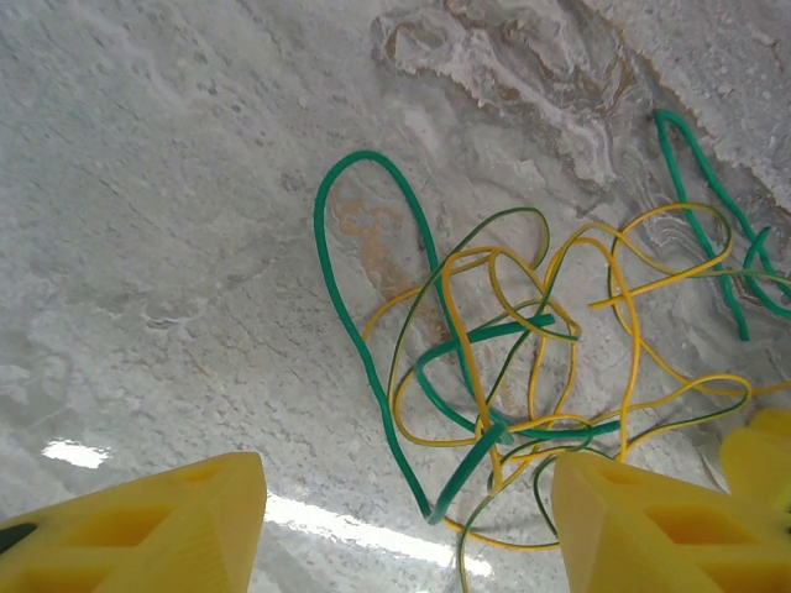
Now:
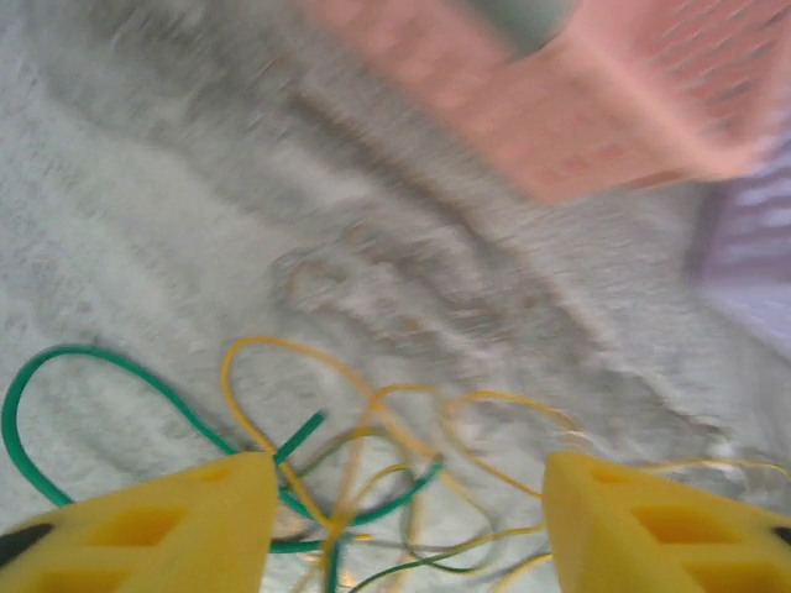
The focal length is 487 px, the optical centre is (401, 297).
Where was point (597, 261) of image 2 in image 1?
[703, 39]
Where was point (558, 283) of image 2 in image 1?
[659, 61]
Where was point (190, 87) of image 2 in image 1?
out of view
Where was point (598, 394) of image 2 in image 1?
[700, 183]
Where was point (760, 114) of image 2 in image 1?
out of view
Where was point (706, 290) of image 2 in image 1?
out of view
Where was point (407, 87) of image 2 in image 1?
out of view
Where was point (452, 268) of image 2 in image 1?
[550, 38]
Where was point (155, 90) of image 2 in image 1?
out of view
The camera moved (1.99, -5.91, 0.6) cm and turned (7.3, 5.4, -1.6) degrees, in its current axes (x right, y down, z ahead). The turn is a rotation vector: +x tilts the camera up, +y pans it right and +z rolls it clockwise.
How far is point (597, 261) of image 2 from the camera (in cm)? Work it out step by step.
In image 1: (703, 39)
Lens distortion: small
Without the rotation = (703, 39) rotated by (-7.3, -5.4, 1.6) degrees = (634, 131)
Disparity in y = 131 - 261 = -130 px
Pixels from centre = 131 - 297 = -166 px
Depth = (focal length * move down - pixels from centre * move ahead) / disparity = (487 * (-5.91) - (-166) * 0.6) / (-130) = (-2878.17 - (-99.6)) / (-130) = -2778.57 / (-130) = 21.4 cm
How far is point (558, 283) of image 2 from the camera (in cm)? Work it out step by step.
In image 1: (659, 61)
Lens distortion: small
Without the rotation = (659, 61) rotated by (-7.3, -5.4, 1.6) degrees = (597, 148)
Disparity in y = 148 - 283 = -135 px
Pixels from centre = 148 - 297 = -149 px
Depth = (focal length * move down - pixels from centre * move ahead) / disparity = (487 * (-5.91) - (-149) * 0.6) / (-135) = (-2878.17 - (-89.4)) / (-135) = -2788.77 / (-135) = 20.7 cm
